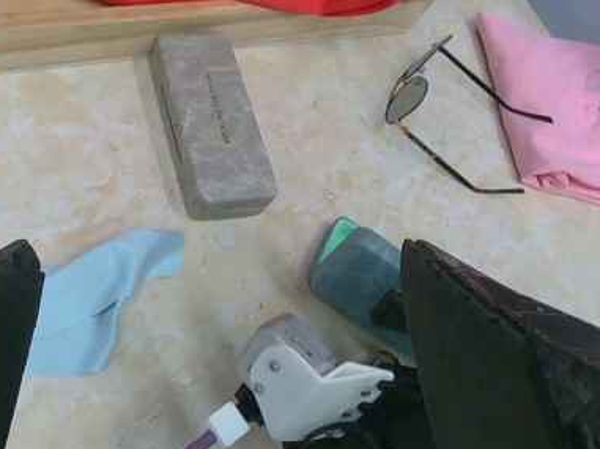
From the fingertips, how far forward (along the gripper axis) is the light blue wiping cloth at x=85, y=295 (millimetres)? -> around 119 millimetres
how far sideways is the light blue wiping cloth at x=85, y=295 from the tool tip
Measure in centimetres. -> 8.9 centimetres to the left
